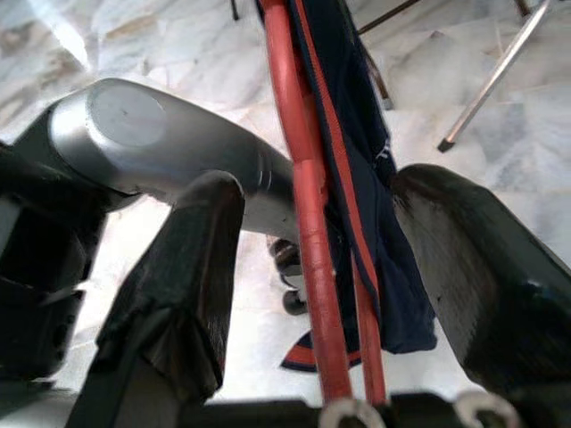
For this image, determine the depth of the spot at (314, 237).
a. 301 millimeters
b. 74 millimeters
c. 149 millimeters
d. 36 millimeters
c.
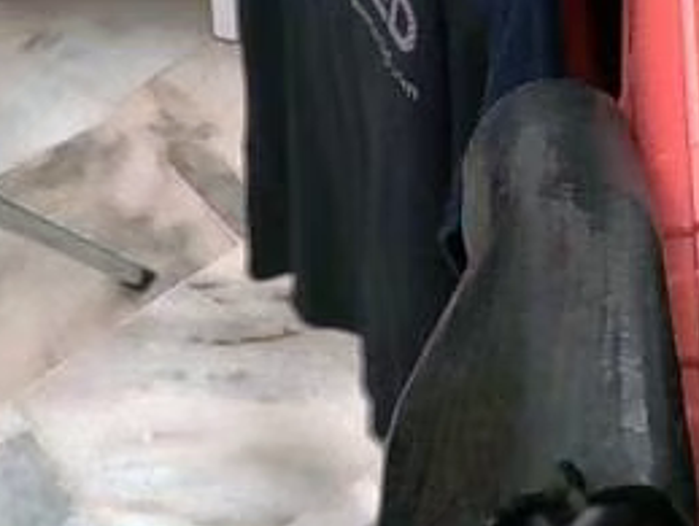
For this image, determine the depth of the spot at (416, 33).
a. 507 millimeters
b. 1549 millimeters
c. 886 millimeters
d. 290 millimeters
a.
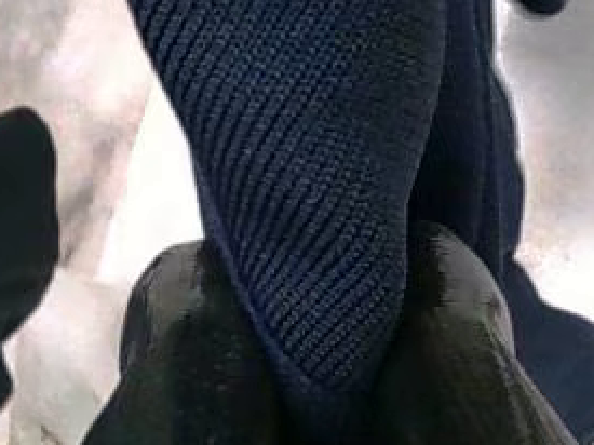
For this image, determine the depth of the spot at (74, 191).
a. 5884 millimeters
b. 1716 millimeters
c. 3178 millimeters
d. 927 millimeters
d.
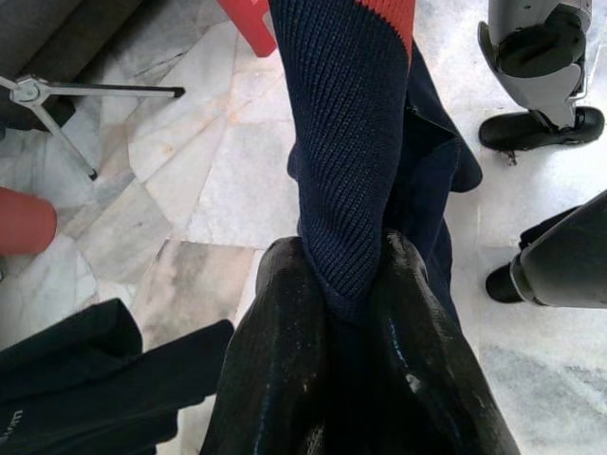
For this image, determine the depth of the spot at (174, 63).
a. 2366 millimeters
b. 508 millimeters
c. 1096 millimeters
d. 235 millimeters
c.
